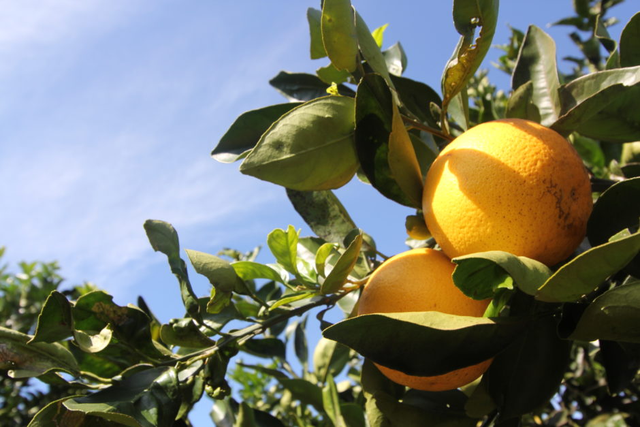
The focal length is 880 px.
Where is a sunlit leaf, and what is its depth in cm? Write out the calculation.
Location: (248, 131)
Edge pixels: (214, 158), (301, 102)
Size in pixels = √((301 - 214)² + (158 - 102)²) = 103 px
True size ≈ 5.6 cm
Distance = focal length · true size / size in pixels = 880 · 5.6 / 103 = 47.8 cm
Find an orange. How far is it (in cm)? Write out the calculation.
Location: (508, 192)
Edge pixels: (425, 189), (591, 196)
Size in pixels = √((591 - 425)² + (196 - 189)²) = 166 px
True size ≈ 7.8 cm
Distance = focal length · true size / size in pixels = 880 · 7.8 / 166 = 41.3 cm
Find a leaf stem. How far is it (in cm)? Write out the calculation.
Location: (426, 128)
Edge pixels: (402, 118), (453, 139)
Size in pixels = √((453 - 402)² + (139 - 118)²) = 55 px
True size ≈ 3.0 cm
Distance = focal length · true size / size in pixels = 880 · 3.0 / 55 = 48.0 cm
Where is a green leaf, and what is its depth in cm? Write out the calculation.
Location: (425, 340)
Edge pixels: (323, 334), (512, 340)
Size in pixels = √((512 - 323)² + (340 - 334)²) = 189 px
True size ≈ 8.0 cm
Distance = focal length · true size / size in pixels = 880 · 8.0 / 189 = 37.2 cm
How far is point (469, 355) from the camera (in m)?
0.385
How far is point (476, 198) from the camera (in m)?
0.412
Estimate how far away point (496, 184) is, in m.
0.410
